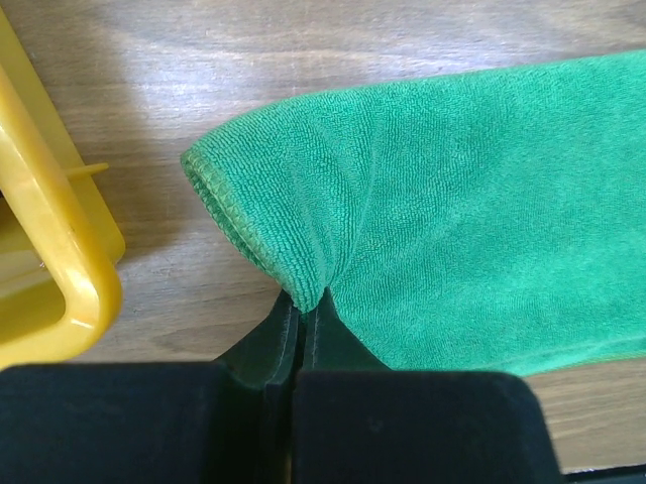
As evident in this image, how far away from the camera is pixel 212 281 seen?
178 millimetres

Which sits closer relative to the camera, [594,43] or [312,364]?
[312,364]

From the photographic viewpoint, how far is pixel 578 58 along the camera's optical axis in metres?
0.17

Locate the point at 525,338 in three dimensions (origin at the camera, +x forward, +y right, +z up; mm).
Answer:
(191, 97, -45)

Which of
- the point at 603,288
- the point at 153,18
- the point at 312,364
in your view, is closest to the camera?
the point at 312,364

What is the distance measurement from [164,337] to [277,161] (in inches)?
4.07

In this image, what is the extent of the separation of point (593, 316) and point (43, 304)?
0.24 metres

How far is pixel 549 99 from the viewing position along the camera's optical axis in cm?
16.6

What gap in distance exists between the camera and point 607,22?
0.561 feet

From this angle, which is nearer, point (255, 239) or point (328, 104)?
point (255, 239)

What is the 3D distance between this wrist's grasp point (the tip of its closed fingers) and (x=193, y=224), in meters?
0.06

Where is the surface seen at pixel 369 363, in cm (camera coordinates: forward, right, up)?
(8.0, 0.9, -2.3)

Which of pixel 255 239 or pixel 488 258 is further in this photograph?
pixel 488 258

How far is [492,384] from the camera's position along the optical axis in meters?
0.03

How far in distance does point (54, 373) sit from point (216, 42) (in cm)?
15.1

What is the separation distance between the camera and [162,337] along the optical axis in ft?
0.60

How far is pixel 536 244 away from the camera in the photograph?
0.18m

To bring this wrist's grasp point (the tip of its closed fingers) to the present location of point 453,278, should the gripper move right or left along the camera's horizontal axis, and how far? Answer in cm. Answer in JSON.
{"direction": "right", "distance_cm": 6.5}

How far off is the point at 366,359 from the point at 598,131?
0.532 ft

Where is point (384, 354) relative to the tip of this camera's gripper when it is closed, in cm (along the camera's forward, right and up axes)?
(3.1, 3.3, -3.0)

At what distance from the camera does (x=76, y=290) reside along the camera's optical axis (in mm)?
109

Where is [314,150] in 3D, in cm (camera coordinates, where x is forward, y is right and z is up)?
(14.3, -0.4, 3.5)

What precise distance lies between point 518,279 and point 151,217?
0.552ft

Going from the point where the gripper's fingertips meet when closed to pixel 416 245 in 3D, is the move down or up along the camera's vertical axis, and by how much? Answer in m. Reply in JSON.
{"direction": "up", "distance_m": 0.019}

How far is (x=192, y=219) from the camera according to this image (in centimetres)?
17.0

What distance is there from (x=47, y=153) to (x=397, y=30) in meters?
0.13

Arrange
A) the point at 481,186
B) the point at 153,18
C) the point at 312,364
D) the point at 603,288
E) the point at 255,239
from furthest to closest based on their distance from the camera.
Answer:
the point at 603,288
the point at 481,186
the point at 153,18
the point at 255,239
the point at 312,364
